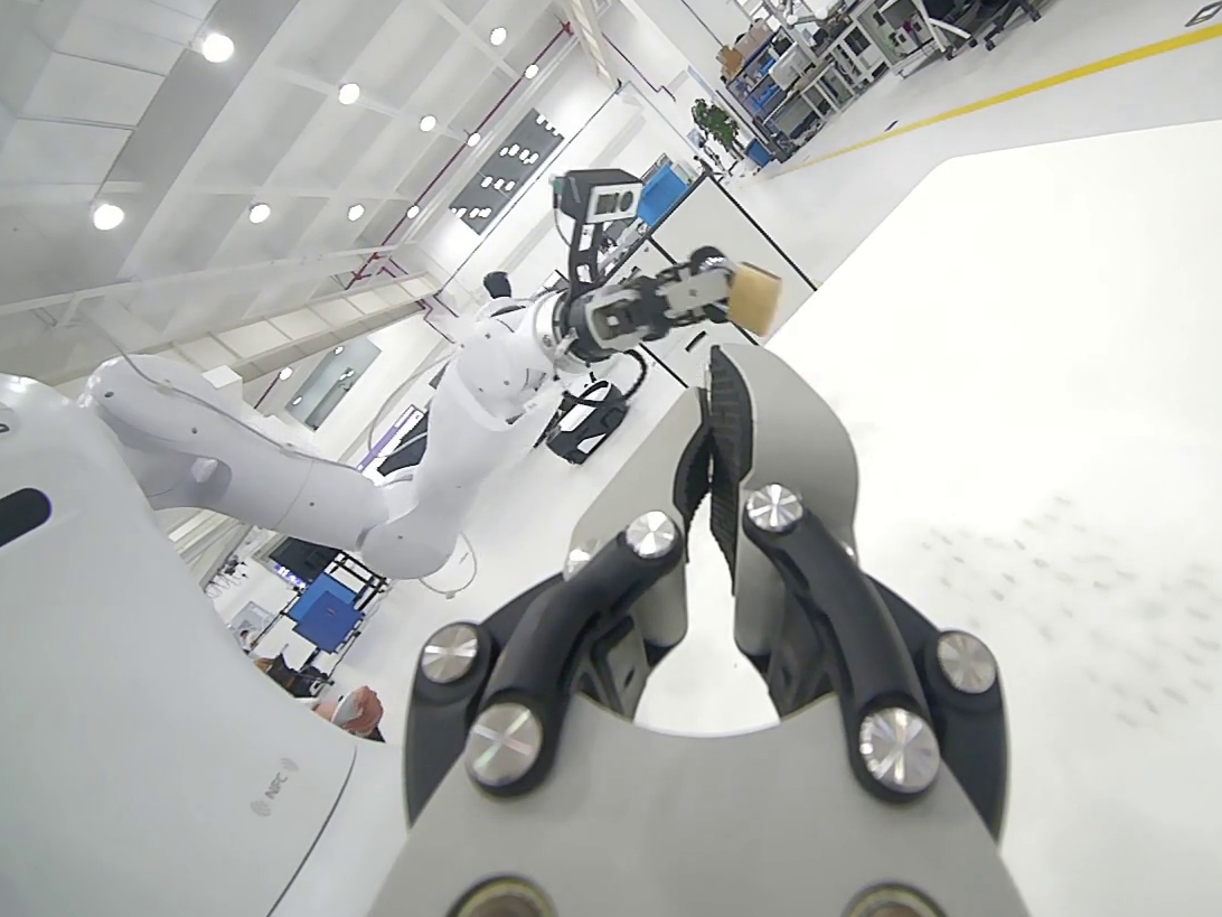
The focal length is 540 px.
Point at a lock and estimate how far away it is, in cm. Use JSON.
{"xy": [755, 299], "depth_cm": 37.2}
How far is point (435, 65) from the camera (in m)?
4.932
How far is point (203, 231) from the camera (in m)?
3.983
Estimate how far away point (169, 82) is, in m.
2.811
